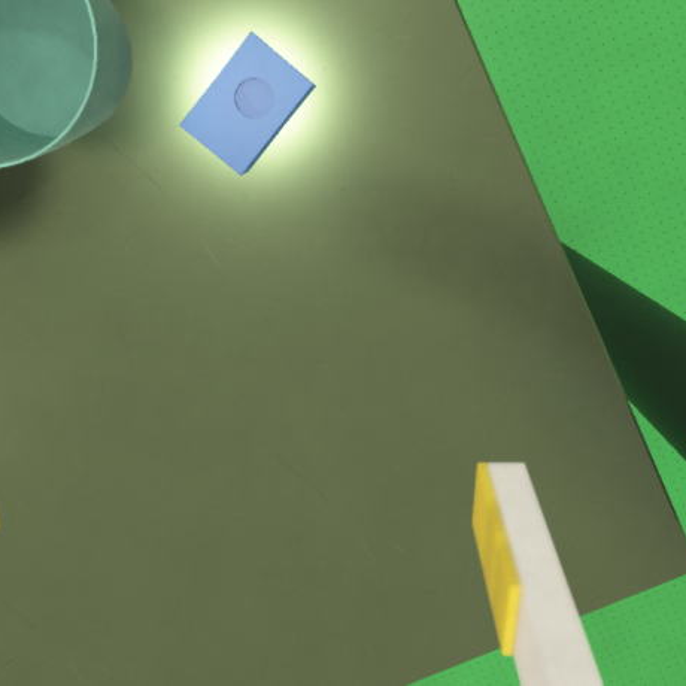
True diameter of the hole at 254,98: 22 mm
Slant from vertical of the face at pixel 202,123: 90°
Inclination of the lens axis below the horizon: 73°
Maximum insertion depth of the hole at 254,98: 4 mm
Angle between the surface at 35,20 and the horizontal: 0°
